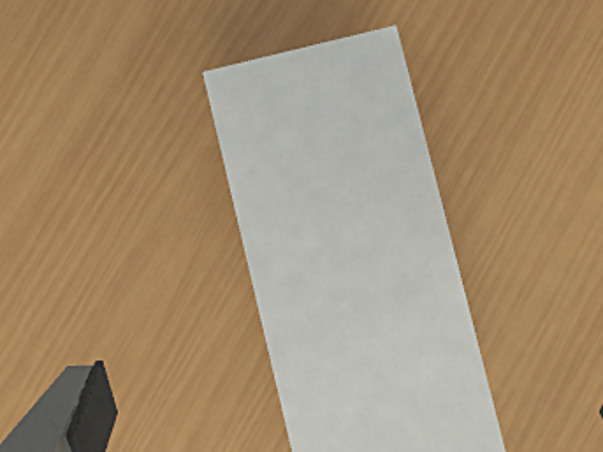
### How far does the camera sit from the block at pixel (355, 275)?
The block at pixel (355, 275) sits 14.9 centimetres from the camera.

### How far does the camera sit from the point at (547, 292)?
The point at (547, 292) sits 18.4 centimetres from the camera.

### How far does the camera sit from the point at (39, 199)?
The point at (39, 199) sits 18.5 centimetres from the camera.

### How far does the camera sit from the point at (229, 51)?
The point at (229, 51) sits 18.8 centimetres from the camera.

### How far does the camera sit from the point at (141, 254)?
The point at (141, 254) sits 18.4 centimetres from the camera.

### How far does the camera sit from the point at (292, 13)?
The point at (292, 13) sits 18.9 centimetres from the camera.

